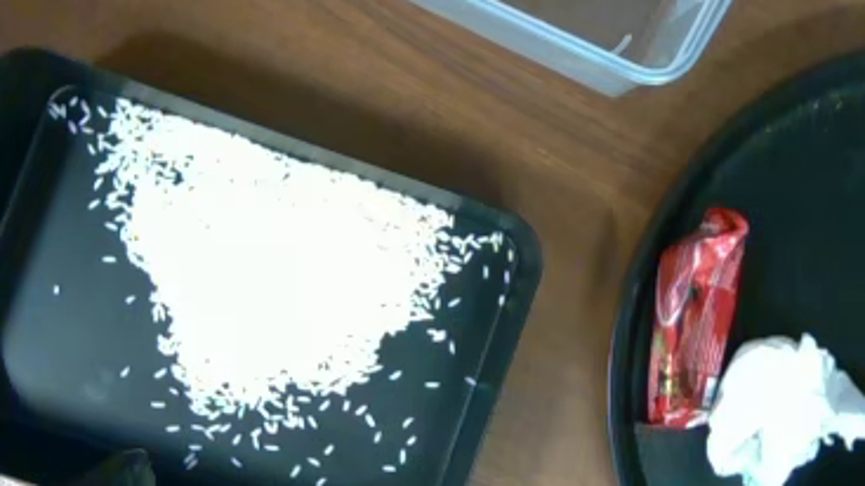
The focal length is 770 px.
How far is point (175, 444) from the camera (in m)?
0.377
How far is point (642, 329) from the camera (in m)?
0.390
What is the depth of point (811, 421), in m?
0.373
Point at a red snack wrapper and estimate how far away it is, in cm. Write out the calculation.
Position in the image: (691, 307)
Opposite edges: (674, 428), (710, 209)
Span in the image = √((710 - 674)² + (428 - 209)²) = 222 px
Real span ≈ 11.3 cm
Depth = focal length × real span / span in the image = 770 × 11.3 / 222 = 39.2 cm
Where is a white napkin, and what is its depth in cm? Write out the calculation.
Position in the image: (790, 404)
Opposite edges: (707, 449), (841, 370)
Span in the image = √((841 - 707)² + (449 - 370)²) = 156 px
Real span ≈ 7.7 cm
Depth = focal length × real span / span in the image = 770 × 7.7 / 156 = 38.0 cm
